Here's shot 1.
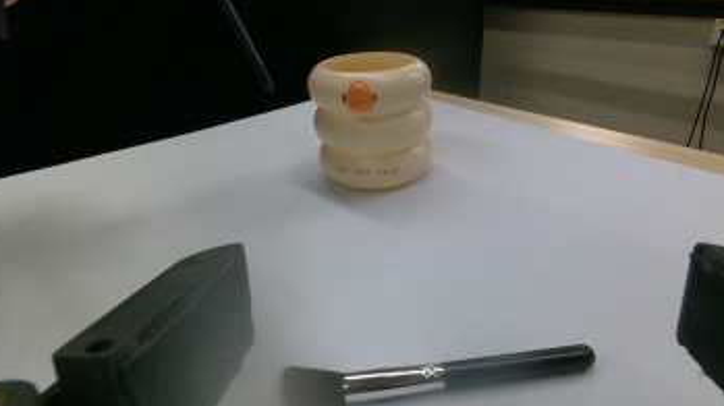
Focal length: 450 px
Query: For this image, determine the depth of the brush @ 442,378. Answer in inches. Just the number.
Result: 8.0
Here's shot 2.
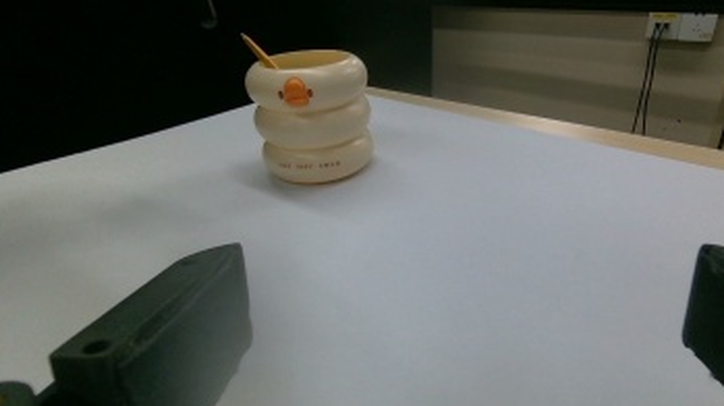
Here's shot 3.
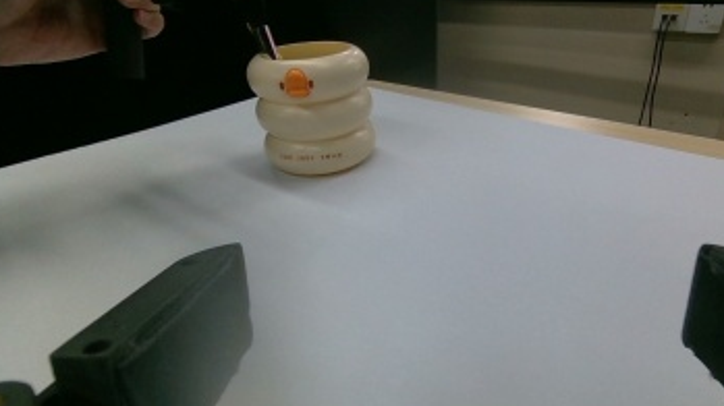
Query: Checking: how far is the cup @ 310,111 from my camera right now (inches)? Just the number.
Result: 14.1
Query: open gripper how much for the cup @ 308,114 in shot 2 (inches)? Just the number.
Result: 3.8
